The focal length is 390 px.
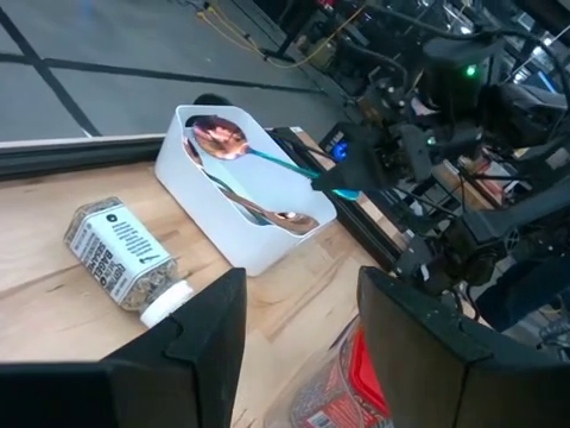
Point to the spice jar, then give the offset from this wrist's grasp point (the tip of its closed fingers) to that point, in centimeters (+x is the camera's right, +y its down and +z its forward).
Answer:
[125, 257], offset (-12.8, 1.3, 17.7)

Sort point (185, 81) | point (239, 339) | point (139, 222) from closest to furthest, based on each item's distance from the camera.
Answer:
point (239, 339), point (139, 222), point (185, 81)

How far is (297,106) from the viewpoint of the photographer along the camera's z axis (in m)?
3.959

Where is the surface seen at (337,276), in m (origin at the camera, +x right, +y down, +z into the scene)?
(0.074, 0.087, 0.541)

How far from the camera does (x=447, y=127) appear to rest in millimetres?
436

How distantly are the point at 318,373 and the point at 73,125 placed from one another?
179.3 cm

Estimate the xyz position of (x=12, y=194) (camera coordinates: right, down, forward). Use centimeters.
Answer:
(-22.7, -1.6, 31.0)

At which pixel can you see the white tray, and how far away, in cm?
(235,226), 39.9 cm

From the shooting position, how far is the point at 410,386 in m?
0.077

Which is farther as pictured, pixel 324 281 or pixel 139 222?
pixel 324 281

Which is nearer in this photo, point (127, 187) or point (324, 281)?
point (127, 187)

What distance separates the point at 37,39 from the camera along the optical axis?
199.7 centimetres

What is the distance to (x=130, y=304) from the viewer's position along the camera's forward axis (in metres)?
0.296

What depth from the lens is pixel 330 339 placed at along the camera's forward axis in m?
0.439

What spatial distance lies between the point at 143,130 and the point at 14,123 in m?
0.624

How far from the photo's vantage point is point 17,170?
319mm

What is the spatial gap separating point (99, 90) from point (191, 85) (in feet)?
2.836

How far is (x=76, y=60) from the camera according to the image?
6.879ft

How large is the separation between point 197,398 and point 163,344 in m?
0.011
